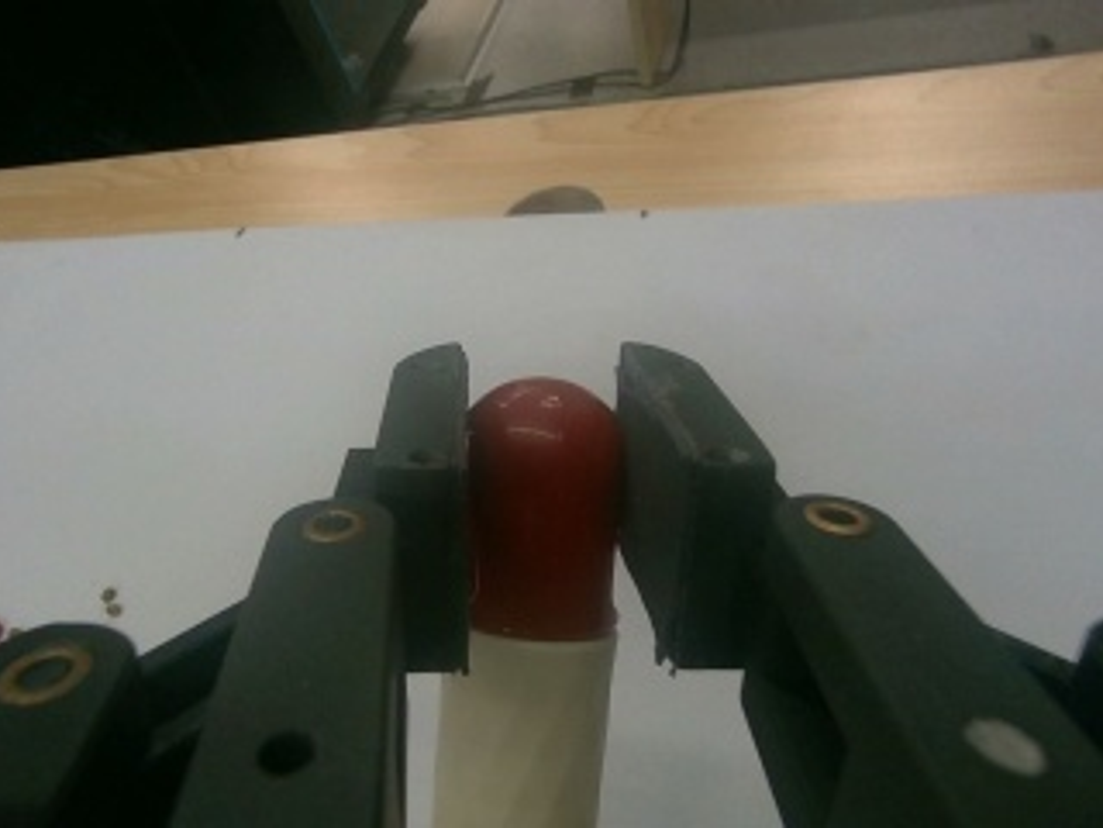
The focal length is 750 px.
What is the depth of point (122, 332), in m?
0.356
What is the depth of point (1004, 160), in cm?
27.9
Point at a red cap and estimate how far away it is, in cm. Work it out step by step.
Pixel: (542, 426)
Endpoints: (544, 381), (544, 639)
Span in pixels = 639 - 381 = 258 px
Actual span ≈ 3.3 cm
Depth = focal length × actual span / span in pixels = 750 × 3.3 / 258 = 9.6 cm
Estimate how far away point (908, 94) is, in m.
0.315
